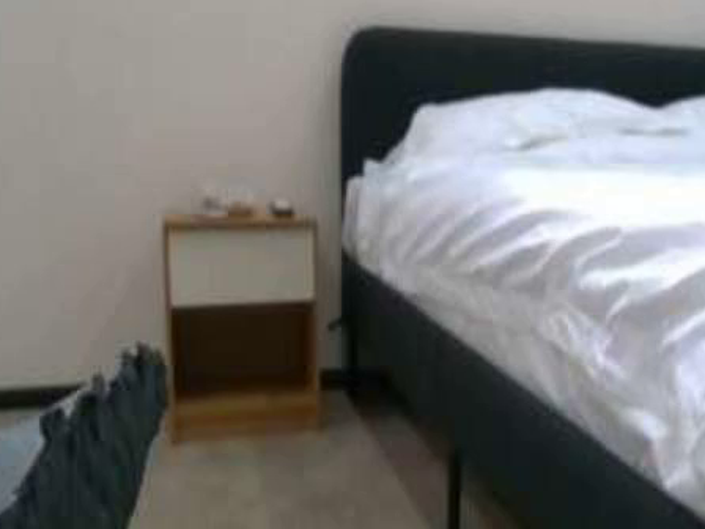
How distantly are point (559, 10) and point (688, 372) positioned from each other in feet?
6.353

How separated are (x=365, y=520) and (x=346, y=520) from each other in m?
0.040

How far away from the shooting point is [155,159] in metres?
2.272

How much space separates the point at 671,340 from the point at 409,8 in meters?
1.774

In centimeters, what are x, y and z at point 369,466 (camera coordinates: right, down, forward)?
(4.4, 37.7, 187.1)

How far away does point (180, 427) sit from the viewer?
2006mm

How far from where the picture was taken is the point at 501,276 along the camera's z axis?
1.139 m

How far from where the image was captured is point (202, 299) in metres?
1.978

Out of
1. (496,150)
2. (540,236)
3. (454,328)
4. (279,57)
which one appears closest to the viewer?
(540,236)

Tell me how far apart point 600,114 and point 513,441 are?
3.816ft

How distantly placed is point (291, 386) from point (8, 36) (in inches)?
40.19

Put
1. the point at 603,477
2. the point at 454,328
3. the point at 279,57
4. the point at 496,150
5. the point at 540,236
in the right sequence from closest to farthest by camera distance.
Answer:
1. the point at 603,477
2. the point at 540,236
3. the point at 454,328
4. the point at 496,150
5. the point at 279,57

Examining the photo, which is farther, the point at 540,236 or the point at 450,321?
the point at 450,321

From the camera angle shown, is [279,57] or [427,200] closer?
[427,200]

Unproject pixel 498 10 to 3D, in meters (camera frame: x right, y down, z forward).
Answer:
(0.459, -0.588, 2.427)

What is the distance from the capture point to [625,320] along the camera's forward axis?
80.0 centimetres

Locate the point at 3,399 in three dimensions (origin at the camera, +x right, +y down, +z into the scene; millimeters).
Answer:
(-986, 294, 2245)

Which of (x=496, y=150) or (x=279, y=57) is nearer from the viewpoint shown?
(x=496, y=150)

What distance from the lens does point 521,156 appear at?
181.0 centimetres

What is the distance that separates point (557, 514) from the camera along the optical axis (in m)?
0.973

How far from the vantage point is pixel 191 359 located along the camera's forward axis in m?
2.075

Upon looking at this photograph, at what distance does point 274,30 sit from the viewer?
7.555ft

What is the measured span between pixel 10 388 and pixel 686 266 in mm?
2022
